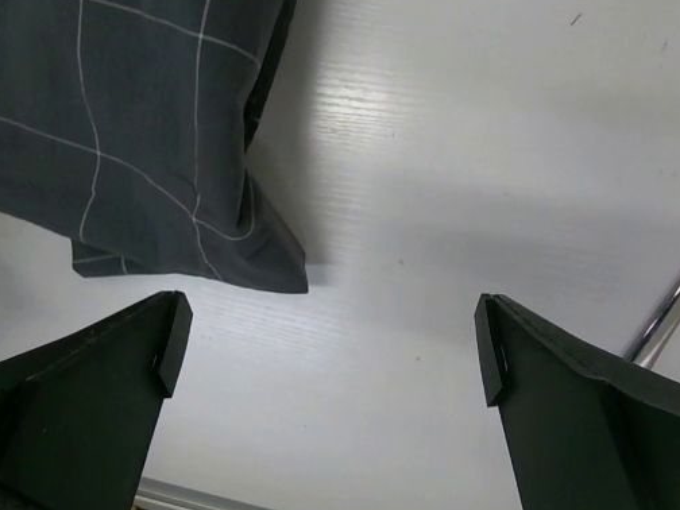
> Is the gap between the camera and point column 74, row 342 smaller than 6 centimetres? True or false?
false
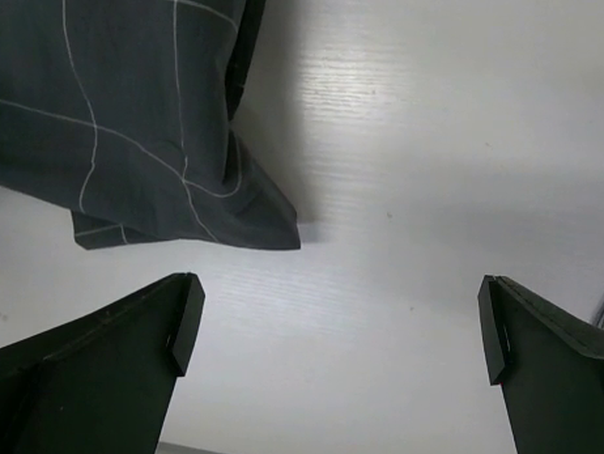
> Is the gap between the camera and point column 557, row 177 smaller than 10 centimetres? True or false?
false
